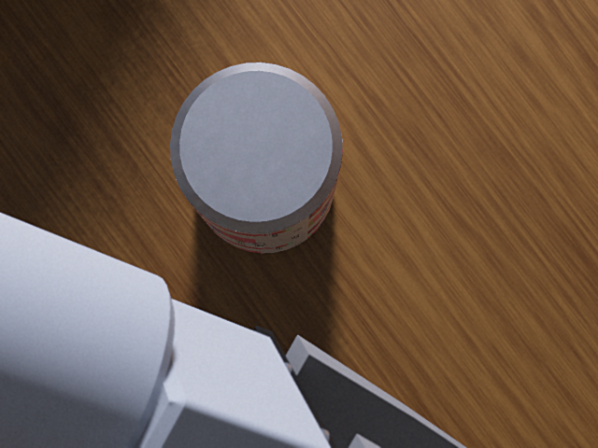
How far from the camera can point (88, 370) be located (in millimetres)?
261

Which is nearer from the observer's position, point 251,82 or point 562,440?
point 251,82

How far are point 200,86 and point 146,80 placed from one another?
127 millimetres

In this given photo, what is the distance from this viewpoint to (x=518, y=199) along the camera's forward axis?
0.591 m

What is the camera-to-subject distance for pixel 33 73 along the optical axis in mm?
596

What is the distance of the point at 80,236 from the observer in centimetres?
58.9

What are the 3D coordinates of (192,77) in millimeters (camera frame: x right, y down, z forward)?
(-51, -70, 596)

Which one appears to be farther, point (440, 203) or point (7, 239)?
point (440, 203)

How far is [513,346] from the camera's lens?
23.00 inches

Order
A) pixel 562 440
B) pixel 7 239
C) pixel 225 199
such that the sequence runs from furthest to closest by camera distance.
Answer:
pixel 562 440
pixel 225 199
pixel 7 239

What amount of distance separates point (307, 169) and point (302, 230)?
0.053 meters

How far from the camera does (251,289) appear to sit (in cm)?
58.7

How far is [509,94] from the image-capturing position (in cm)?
59.5

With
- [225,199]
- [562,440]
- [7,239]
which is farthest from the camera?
[562,440]

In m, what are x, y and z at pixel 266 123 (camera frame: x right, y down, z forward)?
(-0.012, -0.038, 0.470)

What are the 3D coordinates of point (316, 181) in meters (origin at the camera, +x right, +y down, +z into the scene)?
(0.007, -0.016, 0.468)

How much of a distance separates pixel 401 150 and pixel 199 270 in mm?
112

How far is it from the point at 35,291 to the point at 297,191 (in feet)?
0.715

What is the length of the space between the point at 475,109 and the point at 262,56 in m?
0.105

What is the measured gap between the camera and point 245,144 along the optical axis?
0.470 meters

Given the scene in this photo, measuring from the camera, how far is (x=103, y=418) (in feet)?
0.865

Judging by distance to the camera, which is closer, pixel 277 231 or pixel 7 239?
pixel 7 239

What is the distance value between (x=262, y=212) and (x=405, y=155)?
144 mm
